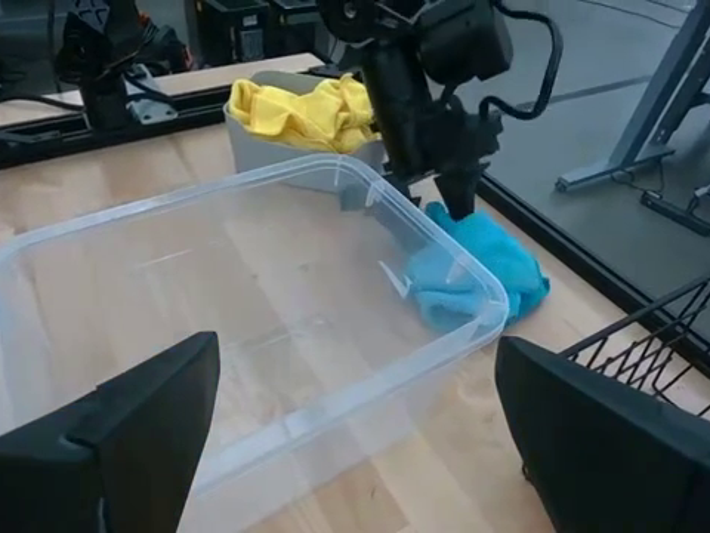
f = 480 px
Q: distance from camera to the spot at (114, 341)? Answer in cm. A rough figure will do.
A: 39 centimetres.
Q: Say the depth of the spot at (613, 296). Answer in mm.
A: 493 millimetres.
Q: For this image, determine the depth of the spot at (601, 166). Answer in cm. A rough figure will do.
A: 229 centimetres.
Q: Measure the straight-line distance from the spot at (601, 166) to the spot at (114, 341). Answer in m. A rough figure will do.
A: 2.37 metres.
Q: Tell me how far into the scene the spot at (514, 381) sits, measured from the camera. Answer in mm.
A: 101 millimetres.
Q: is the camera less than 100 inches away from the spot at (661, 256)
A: Yes.
